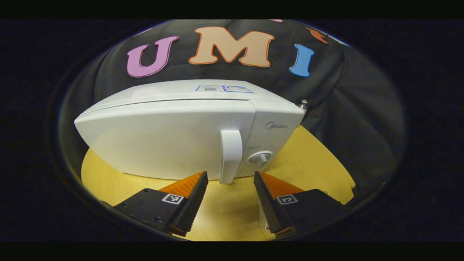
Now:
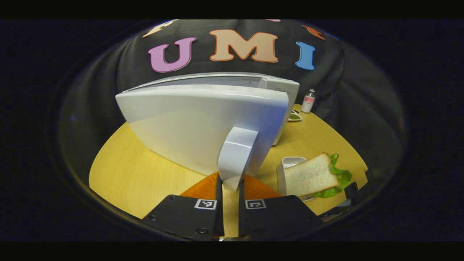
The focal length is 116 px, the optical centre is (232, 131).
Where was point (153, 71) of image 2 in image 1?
[127, 76]
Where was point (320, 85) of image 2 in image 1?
[312, 94]
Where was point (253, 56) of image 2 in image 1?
[240, 59]
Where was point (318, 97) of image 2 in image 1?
[308, 107]
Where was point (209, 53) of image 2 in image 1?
[189, 55]
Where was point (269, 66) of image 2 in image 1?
[258, 72]
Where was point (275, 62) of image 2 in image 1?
[266, 66]
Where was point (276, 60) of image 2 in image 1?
[267, 64]
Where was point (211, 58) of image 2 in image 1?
[191, 60]
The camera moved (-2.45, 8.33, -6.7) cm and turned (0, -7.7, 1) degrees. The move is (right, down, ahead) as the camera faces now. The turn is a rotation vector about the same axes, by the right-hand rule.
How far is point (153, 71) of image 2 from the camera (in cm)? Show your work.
Match in image 1: (127, 76)
Lens distortion: too large to triangulate
Depth ≈ 47.2 cm
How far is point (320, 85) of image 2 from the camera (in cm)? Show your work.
Match in image 1: (312, 94)
Lens distortion: too large to triangulate
Depth ≈ 53.7 cm
